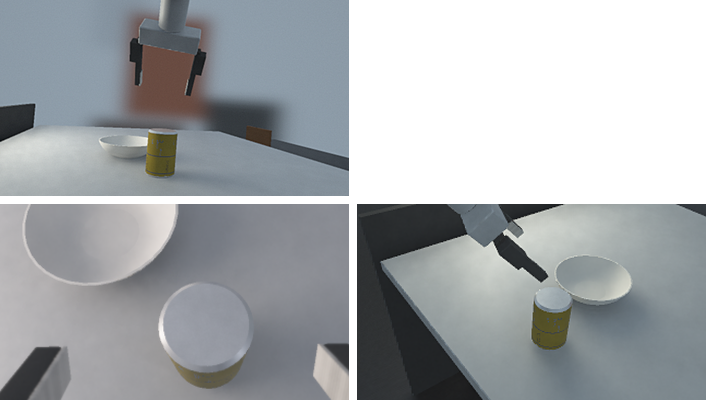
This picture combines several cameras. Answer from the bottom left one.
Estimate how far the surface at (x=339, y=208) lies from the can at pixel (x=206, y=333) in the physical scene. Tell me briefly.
Roughly 273mm in a straight line.

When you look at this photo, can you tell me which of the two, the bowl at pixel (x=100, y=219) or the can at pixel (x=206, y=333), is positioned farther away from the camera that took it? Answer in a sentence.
It's the bowl.

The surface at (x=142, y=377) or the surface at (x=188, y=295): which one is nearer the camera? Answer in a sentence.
It looks like the surface at (x=188, y=295) is nearer.

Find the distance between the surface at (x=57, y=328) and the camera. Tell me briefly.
382mm from the camera.

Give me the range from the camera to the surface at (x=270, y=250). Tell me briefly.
Approximately 388mm.

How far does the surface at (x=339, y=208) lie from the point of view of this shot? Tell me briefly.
About 399mm.

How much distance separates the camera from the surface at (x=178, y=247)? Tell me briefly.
Roughly 404mm.

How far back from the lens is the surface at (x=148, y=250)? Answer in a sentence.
I'd say 392mm.

